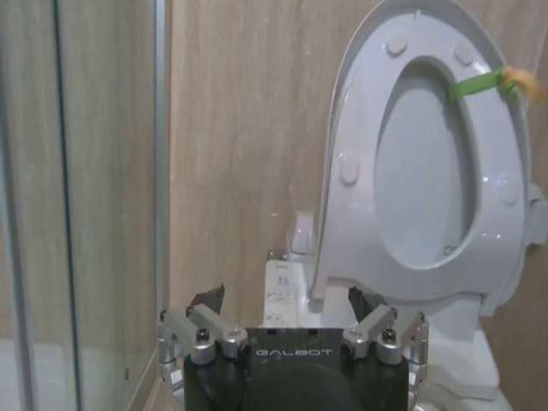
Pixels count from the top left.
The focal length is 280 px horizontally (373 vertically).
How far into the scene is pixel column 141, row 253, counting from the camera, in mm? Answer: 796 millimetres
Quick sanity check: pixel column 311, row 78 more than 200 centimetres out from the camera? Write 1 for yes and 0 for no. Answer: 0
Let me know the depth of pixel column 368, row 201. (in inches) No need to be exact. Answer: 20 inches
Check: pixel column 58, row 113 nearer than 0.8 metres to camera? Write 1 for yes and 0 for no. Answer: 1
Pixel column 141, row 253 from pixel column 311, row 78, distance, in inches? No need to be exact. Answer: 25 inches
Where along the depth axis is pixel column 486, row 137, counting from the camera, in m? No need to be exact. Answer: 0.53 metres
